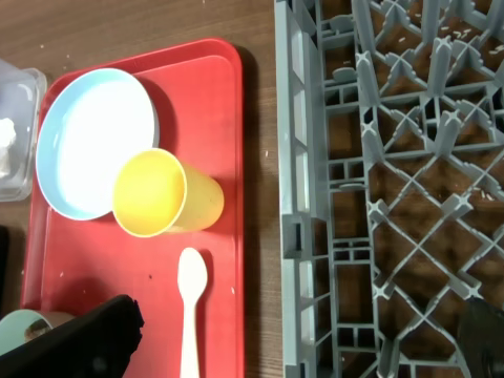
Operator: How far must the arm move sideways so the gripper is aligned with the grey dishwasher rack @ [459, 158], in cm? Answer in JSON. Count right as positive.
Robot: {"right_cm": 13.5}
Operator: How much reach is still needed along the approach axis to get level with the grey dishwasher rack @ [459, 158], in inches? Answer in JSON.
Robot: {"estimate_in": 7.9}
